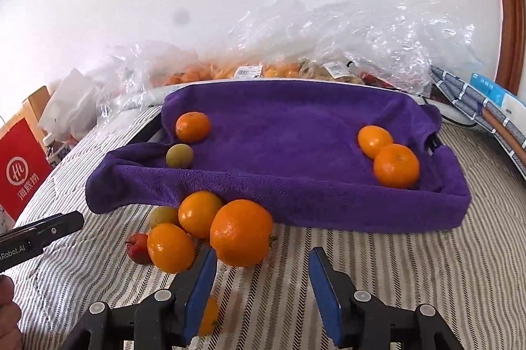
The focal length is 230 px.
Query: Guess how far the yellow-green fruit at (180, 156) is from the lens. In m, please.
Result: 0.207
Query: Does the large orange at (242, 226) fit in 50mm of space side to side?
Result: Yep.
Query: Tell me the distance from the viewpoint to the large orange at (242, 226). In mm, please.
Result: 127
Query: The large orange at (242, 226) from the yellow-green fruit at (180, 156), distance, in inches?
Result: 4.6
